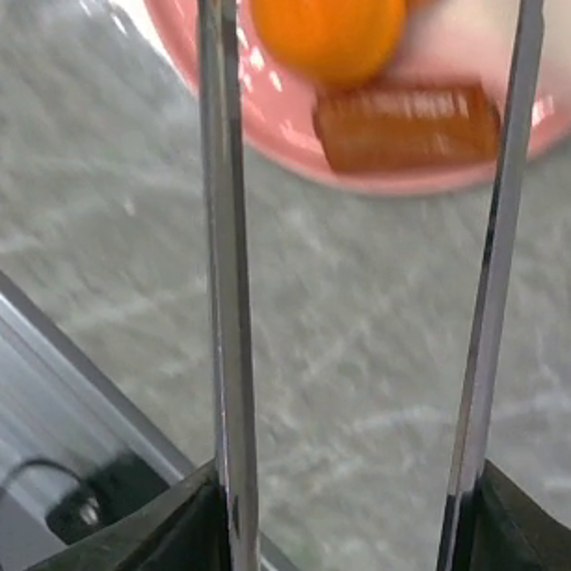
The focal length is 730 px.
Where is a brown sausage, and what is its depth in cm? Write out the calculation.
Pixel: (406, 127)
Endpoints: (313, 128), (499, 128)
Size in the image = 499 − 313 = 186 px
Physical size ≈ 7.4 cm
Distance = focal length × physical size / size in the image = 730 × 7.4 / 186 = 29.0 cm
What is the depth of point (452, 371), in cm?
34.9
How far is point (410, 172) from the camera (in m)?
0.298
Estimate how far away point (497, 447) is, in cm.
36.3
